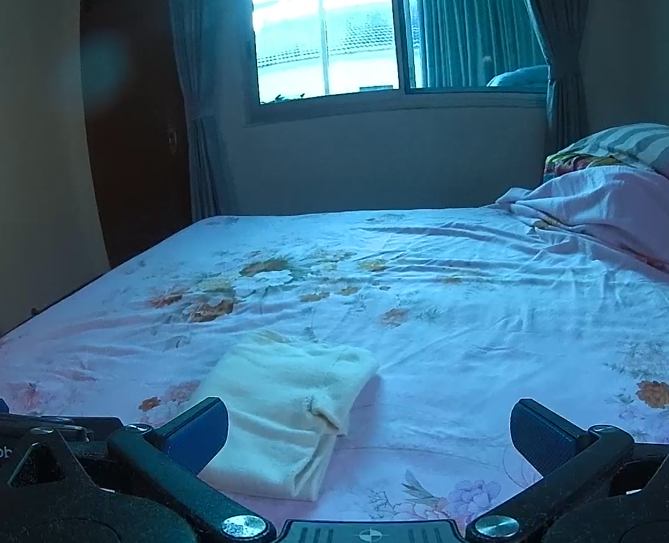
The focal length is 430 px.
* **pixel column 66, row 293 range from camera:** 2.53 meters.
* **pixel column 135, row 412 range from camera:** 0.51 meters.
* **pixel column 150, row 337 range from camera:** 0.74 meters.
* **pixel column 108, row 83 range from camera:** 2.39 meters.
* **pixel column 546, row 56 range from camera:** 1.74 meters.
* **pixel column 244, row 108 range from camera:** 2.27 meters.
